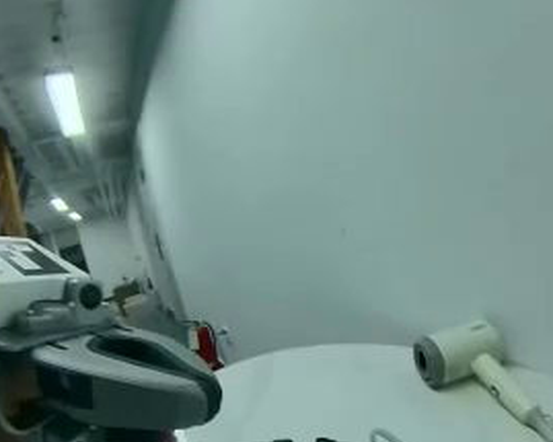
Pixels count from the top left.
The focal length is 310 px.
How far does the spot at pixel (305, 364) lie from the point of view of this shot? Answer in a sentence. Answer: The image puts the spot at pixel (305, 364) at a depth of 528 millimeters.
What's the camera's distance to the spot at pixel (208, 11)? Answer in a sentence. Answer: The distance between the lens and the spot at pixel (208, 11) is 1102 millimeters.
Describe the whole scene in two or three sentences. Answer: The view is tilted, with a white round-edged table set against a large plain wall and a pale hair dryer lying on the right side of it. A grey and white piece of robotic equipment fills the lower left. Behind it, the room stretches back under lit ceiling lights, with something red near the wall beyond the table.
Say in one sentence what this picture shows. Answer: A cream-white hair dryer lies on a white table against a pale wall, with part of a robot or gripper in view on the left.
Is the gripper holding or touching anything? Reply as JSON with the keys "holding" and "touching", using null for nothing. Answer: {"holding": null, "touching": null}
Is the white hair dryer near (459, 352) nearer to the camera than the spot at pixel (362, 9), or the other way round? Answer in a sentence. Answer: Out of the spot at pixel (362, 9) and the white hair dryer near (459, 352), closest to the camera is the white hair dryer near (459, 352).
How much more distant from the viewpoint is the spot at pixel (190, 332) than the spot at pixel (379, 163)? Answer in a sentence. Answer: How much farther the spot at pixel (190, 332) is than the spot at pixel (379, 163) from the camera: 1390 millimeters.
